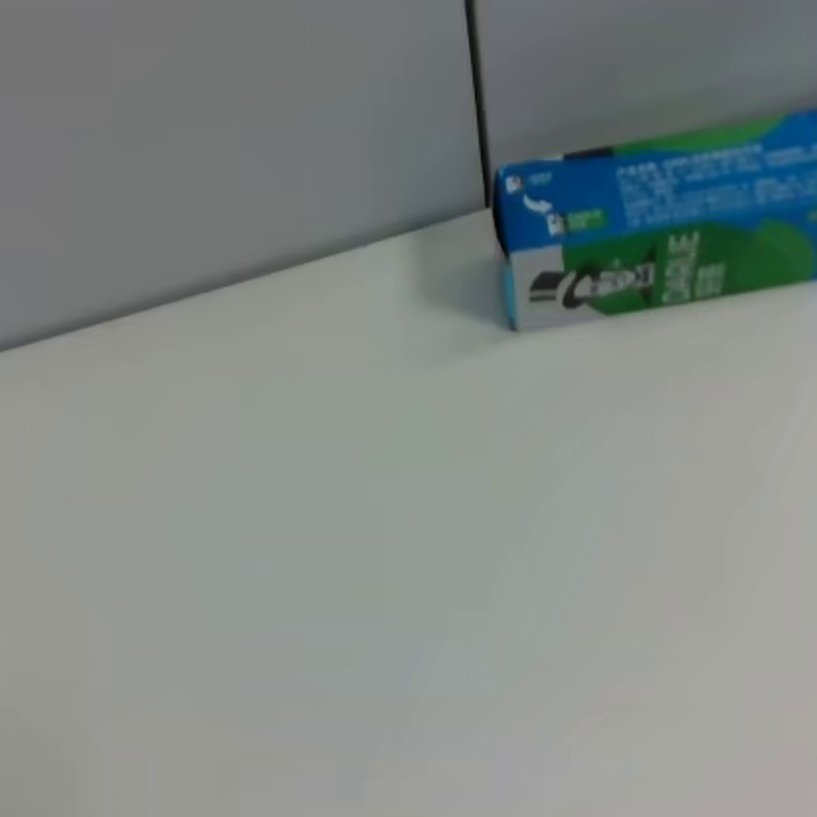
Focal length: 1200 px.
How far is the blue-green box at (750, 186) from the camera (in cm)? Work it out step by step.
Physical span ≈ 6.6 cm
Edges: (740, 125), (768, 287)
Span in the image = √((768 − 740)² + (287 − 125)²) = 164 px
Depth = focal length × physical span / span in the image = 1200 × 6.6 / 164 = 48.3 cm
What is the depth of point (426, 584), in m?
0.47
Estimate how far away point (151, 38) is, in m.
0.44
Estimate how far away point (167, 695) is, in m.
0.47
